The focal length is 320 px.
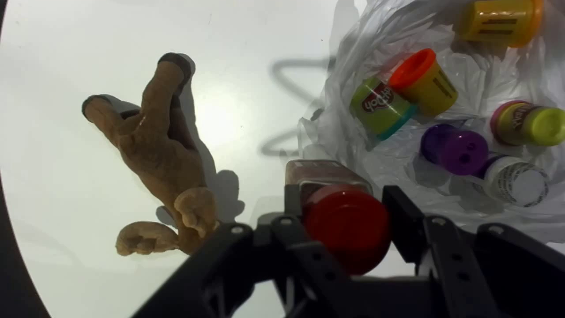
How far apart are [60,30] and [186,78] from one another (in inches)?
5.79

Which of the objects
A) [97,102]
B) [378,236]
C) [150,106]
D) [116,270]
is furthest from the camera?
[116,270]

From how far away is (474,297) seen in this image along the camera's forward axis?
79 millimetres

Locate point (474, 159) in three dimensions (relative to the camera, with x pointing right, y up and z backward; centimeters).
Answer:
(18.4, 0.2, -31.5)

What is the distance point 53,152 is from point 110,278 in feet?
0.55

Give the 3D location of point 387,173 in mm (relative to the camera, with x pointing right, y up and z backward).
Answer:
(117, -14, -366)

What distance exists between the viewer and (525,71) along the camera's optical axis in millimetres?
349

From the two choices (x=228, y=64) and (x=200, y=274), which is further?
(x=228, y=64)

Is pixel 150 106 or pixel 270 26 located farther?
pixel 270 26

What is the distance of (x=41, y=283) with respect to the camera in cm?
40.8

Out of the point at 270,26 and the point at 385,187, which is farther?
the point at 270,26

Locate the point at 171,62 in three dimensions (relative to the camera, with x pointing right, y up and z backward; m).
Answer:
(-0.114, 0.100, -0.329)

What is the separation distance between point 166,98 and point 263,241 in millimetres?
239

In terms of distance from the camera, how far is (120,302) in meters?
0.41

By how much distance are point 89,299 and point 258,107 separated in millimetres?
324

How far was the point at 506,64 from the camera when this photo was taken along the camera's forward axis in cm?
35.1

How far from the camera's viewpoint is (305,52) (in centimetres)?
35.3

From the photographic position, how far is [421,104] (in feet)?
1.09

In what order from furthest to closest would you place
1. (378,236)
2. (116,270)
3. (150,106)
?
(116,270) → (150,106) → (378,236)

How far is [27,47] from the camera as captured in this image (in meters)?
0.36

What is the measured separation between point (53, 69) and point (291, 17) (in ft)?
0.89

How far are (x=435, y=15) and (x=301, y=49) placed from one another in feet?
0.46

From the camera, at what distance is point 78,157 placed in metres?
0.38
